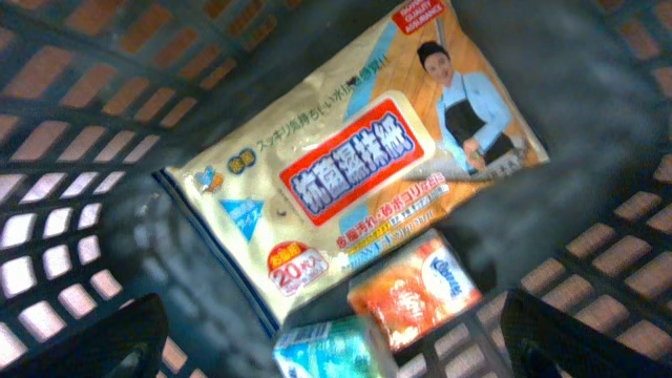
Depth-wise, along the approach, the packet at (416,294) lies in front of the fingers by 4 in.
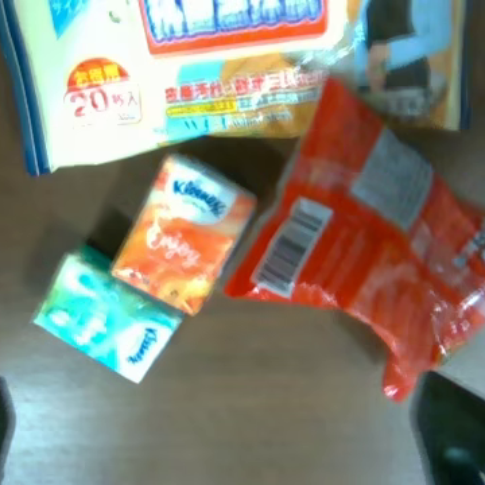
Depth-wise, along the approach, the orange pack at (197,209) lies in front of the fingers by 6 in.
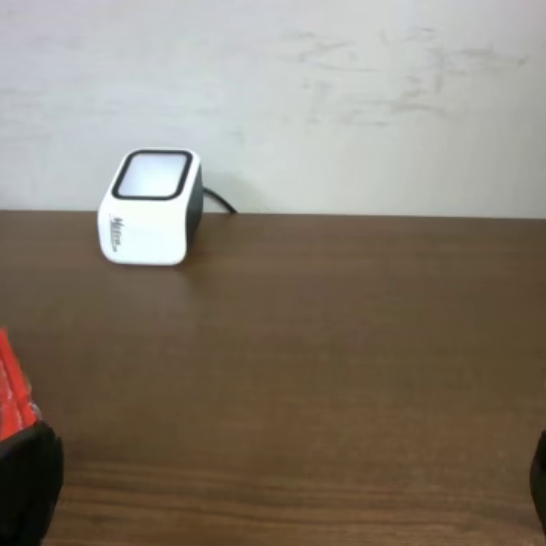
Depth-wise, along the approach, the white barcode scanner at (149,217) lies in front of the fingers by 15 in.
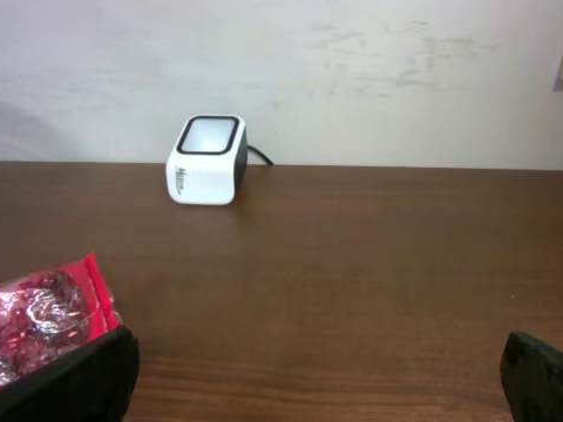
Depth-wise, along the approach, the red bag at (22,322) lies in front of the fingers by 5 in.
